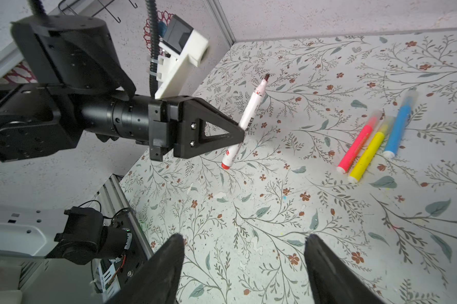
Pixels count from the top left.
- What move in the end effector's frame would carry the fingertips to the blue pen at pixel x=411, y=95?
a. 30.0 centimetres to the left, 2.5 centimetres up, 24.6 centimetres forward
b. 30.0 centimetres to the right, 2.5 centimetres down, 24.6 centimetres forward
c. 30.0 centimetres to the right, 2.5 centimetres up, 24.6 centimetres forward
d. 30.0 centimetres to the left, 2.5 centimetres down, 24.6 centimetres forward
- c.
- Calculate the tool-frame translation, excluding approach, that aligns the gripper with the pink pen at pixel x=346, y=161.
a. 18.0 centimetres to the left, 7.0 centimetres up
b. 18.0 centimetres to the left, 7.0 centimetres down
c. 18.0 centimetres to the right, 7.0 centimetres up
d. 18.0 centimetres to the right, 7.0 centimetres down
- d.
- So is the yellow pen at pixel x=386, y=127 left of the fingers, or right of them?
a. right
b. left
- a.
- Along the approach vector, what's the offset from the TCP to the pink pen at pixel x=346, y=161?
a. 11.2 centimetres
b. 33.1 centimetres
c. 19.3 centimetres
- c.
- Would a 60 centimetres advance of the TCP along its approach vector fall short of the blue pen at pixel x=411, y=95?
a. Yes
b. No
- b.
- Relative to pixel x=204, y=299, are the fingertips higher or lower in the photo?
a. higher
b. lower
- a.
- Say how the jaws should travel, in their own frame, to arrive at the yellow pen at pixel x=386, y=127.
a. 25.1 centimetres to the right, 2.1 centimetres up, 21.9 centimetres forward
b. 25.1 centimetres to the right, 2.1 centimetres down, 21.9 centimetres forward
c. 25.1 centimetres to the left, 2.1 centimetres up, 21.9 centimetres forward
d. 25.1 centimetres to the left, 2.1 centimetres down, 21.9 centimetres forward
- b.
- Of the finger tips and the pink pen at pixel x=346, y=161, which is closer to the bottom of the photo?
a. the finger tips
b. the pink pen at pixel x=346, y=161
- a.
